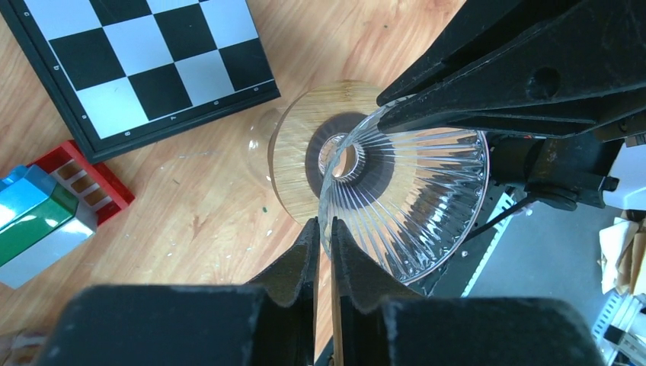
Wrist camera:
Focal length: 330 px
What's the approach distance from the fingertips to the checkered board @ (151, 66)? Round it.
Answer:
15 centimeters forward.
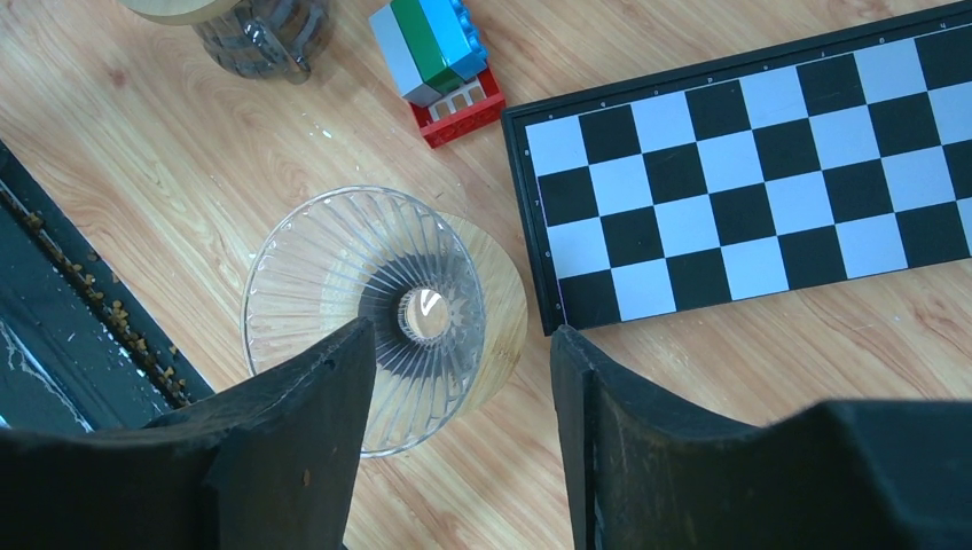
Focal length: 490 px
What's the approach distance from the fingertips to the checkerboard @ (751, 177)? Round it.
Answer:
17 centimeters forward.
